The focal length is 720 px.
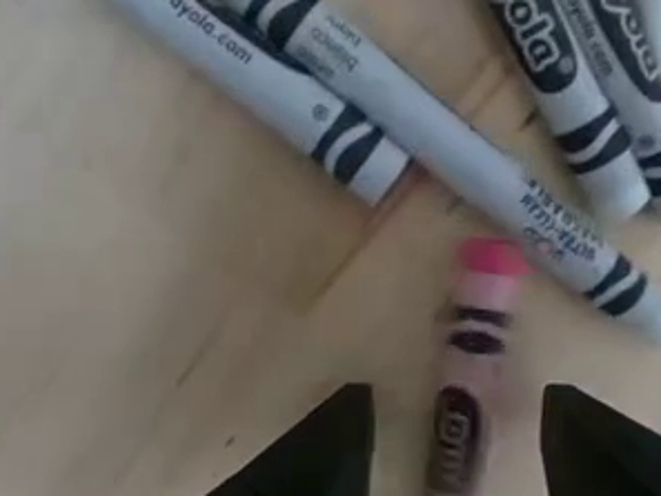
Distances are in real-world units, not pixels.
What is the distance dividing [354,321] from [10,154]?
5.0 centimetres

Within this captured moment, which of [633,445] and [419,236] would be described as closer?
[633,445]

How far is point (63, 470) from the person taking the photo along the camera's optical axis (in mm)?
103

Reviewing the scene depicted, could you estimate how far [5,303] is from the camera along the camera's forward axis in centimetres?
10.0

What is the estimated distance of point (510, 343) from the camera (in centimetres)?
10.5

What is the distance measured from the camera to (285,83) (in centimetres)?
9.2

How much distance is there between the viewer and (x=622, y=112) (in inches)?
3.79

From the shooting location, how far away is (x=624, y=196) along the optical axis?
98 mm

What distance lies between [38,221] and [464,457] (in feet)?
0.22

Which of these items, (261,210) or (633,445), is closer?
(633,445)

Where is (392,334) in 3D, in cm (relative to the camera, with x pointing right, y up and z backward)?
(0.9, -1.3, -10.4)

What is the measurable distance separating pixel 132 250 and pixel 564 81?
0.204 feet

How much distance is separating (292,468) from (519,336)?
0.147 feet

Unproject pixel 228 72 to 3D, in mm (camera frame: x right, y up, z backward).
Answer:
(-12, 22, -93)

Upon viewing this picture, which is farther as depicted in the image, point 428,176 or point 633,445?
point 428,176

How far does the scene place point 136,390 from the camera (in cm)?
10.2

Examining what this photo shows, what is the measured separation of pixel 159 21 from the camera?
92 millimetres

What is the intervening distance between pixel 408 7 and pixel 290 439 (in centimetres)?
5.8

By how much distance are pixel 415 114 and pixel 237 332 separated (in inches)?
1.52

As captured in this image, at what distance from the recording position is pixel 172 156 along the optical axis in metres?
0.10

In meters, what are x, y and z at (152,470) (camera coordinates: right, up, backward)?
(-0.025, -0.032, -0.104)
